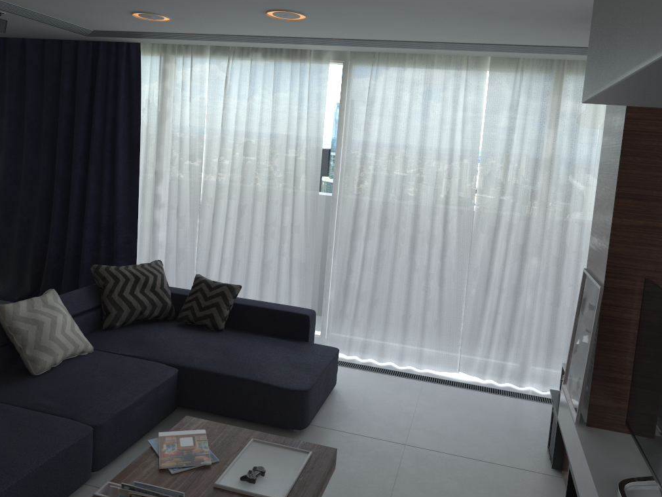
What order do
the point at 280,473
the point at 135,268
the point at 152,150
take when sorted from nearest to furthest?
the point at 280,473
the point at 135,268
the point at 152,150

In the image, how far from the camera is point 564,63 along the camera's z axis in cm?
422

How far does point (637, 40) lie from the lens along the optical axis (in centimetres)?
17

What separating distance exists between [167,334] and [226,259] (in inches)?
47.3

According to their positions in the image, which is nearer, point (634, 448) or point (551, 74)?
point (634, 448)

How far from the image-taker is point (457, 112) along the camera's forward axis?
4453 mm

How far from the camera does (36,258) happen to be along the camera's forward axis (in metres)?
5.67

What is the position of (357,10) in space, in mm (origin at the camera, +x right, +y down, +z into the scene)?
(153, -1352, 3191)

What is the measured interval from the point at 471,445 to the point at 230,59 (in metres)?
3.57

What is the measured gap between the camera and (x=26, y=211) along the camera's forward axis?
562 cm

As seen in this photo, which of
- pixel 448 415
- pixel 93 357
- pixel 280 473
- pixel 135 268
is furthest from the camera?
pixel 135 268

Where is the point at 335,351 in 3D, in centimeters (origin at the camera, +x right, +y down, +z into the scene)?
(3, 74, 429)

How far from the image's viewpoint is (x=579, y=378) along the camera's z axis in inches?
120

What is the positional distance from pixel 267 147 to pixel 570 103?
2485mm

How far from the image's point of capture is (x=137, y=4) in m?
3.49

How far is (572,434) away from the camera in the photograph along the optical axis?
2.97 meters

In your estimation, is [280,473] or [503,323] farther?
[503,323]

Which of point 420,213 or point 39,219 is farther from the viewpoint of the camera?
point 39,219

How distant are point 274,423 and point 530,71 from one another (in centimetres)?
312

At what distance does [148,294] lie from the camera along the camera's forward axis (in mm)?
4443

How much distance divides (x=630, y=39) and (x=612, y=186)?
9.65ft

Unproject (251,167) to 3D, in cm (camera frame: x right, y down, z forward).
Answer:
(-70, -71, 507)

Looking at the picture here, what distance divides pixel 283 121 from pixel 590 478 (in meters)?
3.52
